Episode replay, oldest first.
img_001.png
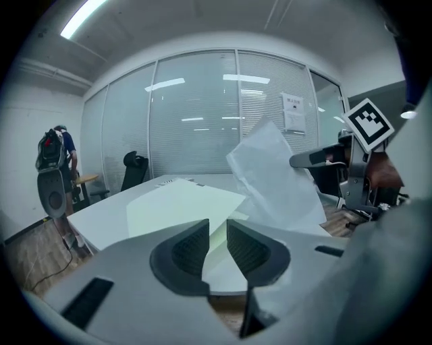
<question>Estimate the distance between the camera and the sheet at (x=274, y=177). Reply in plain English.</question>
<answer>Seen from the camera, the sheet at (x=274, y=177) lies at a depth of 22.4 cm.</answer>
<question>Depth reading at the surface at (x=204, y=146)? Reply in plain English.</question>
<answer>The surface at (x=204, y=146) has a depth from the camera of 107.3 cm.</answer>
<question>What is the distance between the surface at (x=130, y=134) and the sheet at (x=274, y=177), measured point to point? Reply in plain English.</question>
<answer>The distance from the surface at (x=130, y=134) to the sheet at (x=274, y=177) is 161.5 cm.</answer>
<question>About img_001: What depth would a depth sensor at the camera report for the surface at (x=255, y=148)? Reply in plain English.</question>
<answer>The camera sees the surface at (x=255, y=148) at a depth of 26.3 cm.</answer>
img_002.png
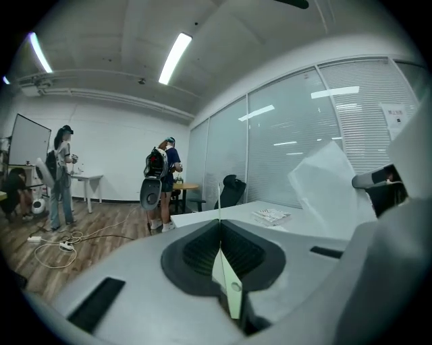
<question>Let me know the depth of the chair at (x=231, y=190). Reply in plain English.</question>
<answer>In camera coordinates, the chair at (x=231, y=190) has a depth of 130.7 cm.</answer>
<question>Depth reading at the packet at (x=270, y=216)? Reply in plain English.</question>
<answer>The scene depth at the packet at (x=270, y=216) is 56.4 cm.</answer>
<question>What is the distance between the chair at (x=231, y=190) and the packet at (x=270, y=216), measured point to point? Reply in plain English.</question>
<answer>The actual distance between the chair at (x=231, y=190) and the packet at (x=270, y=216) is close to 75.8 cm.</answer>
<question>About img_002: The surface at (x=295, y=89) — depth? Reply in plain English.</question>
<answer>Measured from the camera, the surface at (x=295, y=89) is 84.0 cm away.</answer>
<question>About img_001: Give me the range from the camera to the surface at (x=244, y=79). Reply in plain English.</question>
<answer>The camera is separated from the surface at (x=244, y=79) by 92.5 cm.</answer>
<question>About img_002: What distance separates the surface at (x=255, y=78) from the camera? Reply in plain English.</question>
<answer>Looking through the camera, the surface at (x=255, y=78) is about 127.6 cm away.</answer>
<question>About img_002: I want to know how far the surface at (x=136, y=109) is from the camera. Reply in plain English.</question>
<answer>The distance between the lens and the surface at (x=136, y=109) is 220.6 cm.</answer>
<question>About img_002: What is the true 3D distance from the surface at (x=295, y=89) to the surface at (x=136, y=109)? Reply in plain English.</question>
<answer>Going straight from the surface at (x=295, y=89) to the surface at (x=136, y=109) covers 358.8 cm.</answer>
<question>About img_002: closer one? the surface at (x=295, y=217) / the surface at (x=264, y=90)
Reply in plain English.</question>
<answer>Between the surface at (x=295, y=217) and the surface at (x=264, y=90), the one that comes first in depth is the surface at (x=295, y=217).</answer>
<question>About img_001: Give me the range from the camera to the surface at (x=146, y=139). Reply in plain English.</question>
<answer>Seen from the camera, the surface at (x=146, y=139) lies at a depth of 107.3 cm.</answer>
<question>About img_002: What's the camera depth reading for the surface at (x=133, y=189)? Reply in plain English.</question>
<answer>Looking through the camera, the surface at (x=133, y=189) is about 228.5 cm away.</answer>
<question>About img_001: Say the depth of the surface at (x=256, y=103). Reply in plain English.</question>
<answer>From where the picture was taken, the surface at (x=256, y=103) is about 97.1 cm away.</answer>
